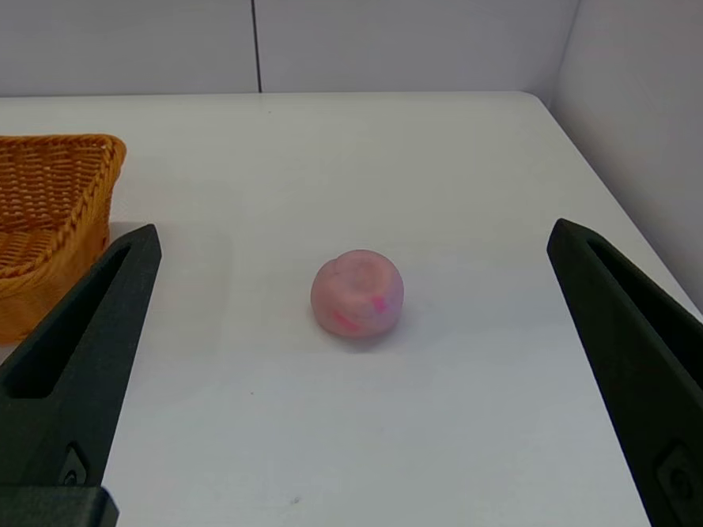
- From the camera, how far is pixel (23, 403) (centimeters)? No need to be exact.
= 7
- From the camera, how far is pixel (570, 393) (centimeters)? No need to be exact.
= 34
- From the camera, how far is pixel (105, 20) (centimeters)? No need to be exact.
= 63
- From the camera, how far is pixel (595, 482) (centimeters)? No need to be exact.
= 30
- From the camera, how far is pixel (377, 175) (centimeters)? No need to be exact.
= 54
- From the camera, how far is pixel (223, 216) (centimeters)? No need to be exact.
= 48
